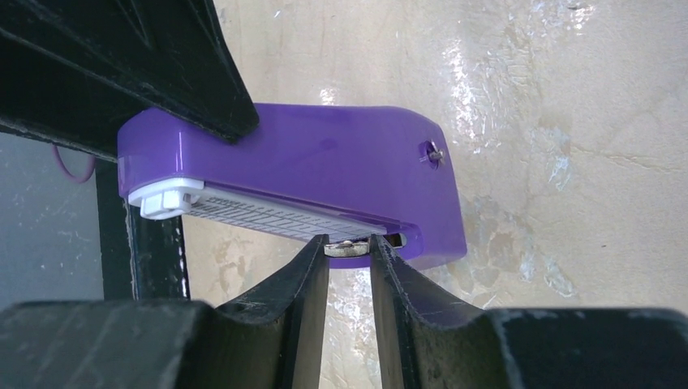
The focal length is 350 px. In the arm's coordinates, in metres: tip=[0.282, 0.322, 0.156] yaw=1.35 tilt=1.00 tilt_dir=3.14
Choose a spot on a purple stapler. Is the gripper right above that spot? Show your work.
Purple stapler: at (337, 172)
Spot straight below the gripper: (405, 256)
Offset right in the picture: about -0.003 m
Offset up in the picture: about 0.038 m
Picture right, in the arm's axes = (cos(yaw), sin(yaw)) = (cos(1.35), sin(1.35)) = (0.219, 0.976)
Picture up, in the arm's axes = (-sin(yaw), cos(yaw)) = (-0.976, 0.219)
Move = offset right * picture right + offset up * picture up = -0.003 * (0.219, 0.976) + 0.038 * (-0.976, 0.219) = (-0.038, 0.005) m
New position = tip + move = (0.282, 0.322) + (-0.038, 0.005) = (0.244, 0.327) m
Distance to move = sqrt((-0.038)^2 + 0.005^2) = 0.038 m
Lined up (within 0.02 m)? 0.038 >= 0.02, so no
